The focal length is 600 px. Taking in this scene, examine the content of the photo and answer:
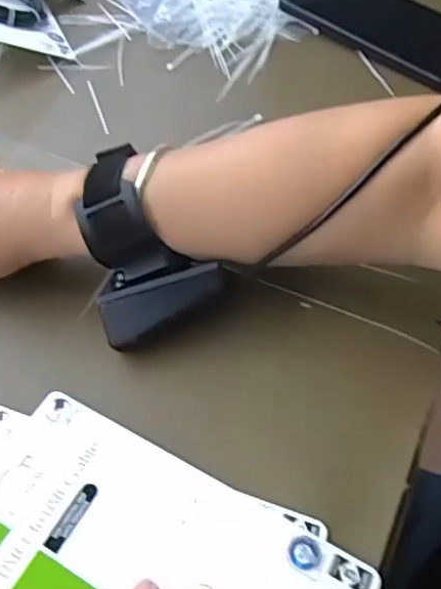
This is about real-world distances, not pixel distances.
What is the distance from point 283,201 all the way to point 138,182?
0.244 feet

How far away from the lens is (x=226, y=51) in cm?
48.7

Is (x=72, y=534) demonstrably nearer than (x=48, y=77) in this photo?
Yes

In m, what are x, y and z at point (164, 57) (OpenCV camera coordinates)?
(-0.046, -0.194, 0.481)

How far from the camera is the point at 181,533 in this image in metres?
0.276

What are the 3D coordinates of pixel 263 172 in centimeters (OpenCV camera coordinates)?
(2.1, -6.1, 29.7)

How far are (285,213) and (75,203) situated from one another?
10.8 centimetres

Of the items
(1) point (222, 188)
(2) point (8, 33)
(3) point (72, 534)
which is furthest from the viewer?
(2) point (8, 33)

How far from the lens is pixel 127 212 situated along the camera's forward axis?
298 millimetres

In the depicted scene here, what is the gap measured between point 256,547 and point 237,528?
0.038ft

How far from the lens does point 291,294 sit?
0.354 m

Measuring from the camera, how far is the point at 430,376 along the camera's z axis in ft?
1.074

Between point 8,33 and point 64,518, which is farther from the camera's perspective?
point 8,33

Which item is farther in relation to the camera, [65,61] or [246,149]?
[65,61]

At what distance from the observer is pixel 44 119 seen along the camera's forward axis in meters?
0.457

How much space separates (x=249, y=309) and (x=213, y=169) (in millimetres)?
88

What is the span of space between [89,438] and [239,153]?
162mm

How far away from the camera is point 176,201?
302mm

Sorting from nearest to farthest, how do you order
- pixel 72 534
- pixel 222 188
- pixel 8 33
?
pixel 72 534 → pixel 222 188 → pixel 8 33

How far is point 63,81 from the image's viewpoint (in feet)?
1.544

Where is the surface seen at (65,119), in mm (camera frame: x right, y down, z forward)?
(-123, -139, 462)

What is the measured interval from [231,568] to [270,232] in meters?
0.158

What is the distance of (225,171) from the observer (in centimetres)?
29.9
